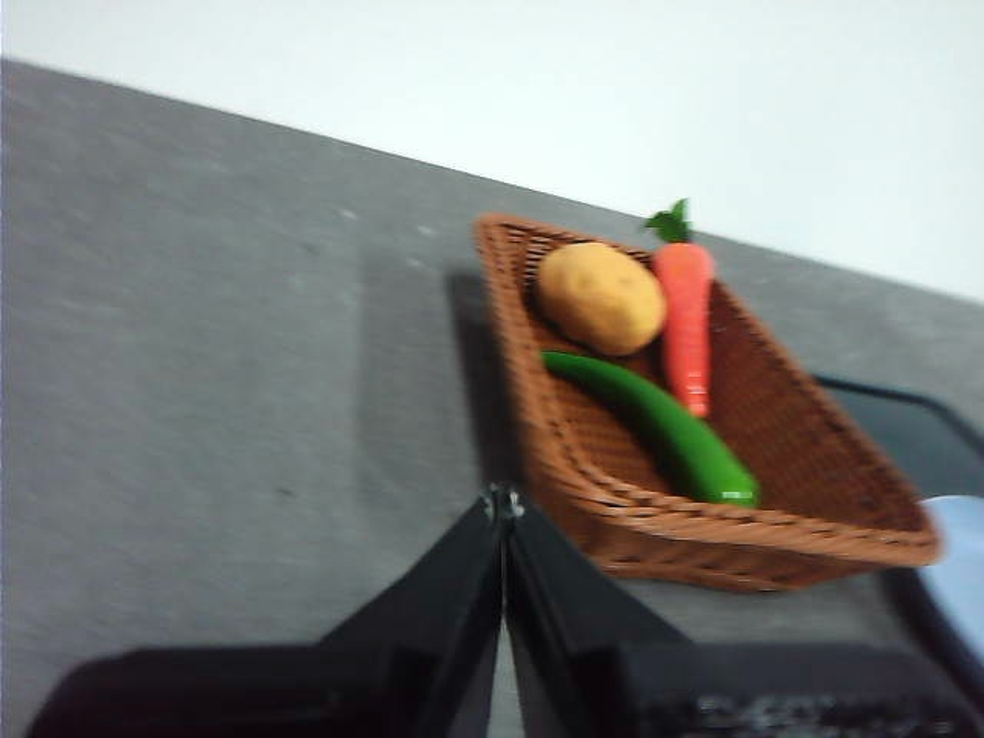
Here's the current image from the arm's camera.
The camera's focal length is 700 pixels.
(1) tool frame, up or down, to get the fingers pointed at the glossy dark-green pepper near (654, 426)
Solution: down
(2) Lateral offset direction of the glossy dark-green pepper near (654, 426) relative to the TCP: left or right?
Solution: right
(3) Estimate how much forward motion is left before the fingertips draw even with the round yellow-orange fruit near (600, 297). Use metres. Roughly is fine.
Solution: 0.31 m
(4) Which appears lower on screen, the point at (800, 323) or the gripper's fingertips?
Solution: the gripper's fingertips
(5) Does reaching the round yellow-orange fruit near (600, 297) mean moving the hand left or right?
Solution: right
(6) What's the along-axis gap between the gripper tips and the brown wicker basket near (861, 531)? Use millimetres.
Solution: 132 mm
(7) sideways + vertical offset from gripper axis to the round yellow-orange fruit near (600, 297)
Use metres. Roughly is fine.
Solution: 0.06 m right, then 0.04 m down
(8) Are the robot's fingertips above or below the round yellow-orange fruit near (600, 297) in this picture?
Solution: below
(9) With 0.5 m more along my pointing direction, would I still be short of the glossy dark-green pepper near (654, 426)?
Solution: no
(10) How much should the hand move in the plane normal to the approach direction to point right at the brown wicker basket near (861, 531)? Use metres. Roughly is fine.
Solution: 0.15 m right, then 0.09 m down
